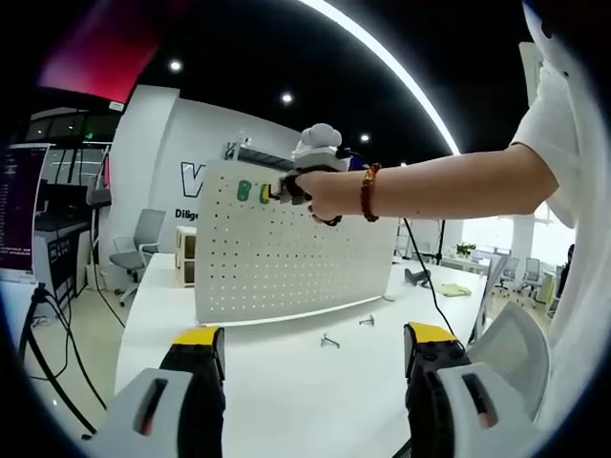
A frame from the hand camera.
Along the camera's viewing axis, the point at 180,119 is 204.1 cm out.
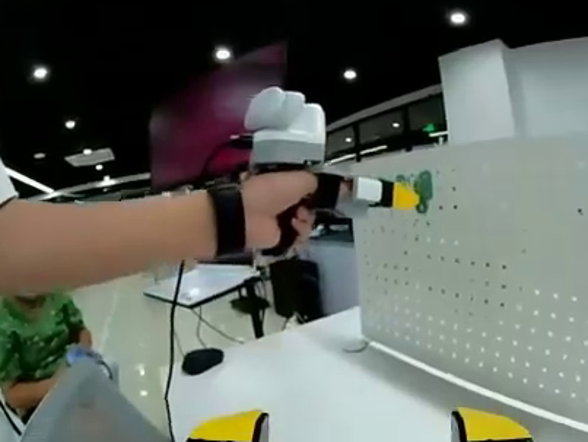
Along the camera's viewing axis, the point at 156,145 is 102.6 cm out.
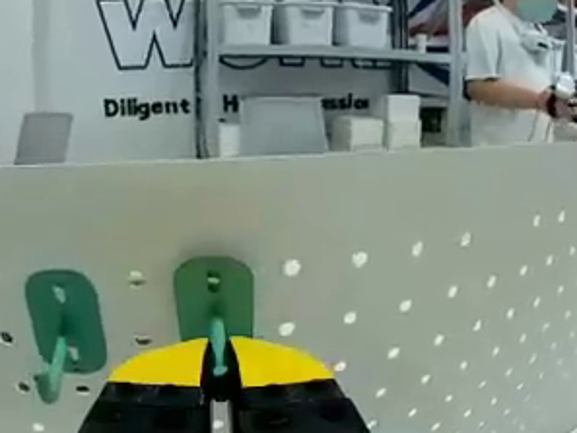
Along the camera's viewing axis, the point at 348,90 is 273.1 cm out.
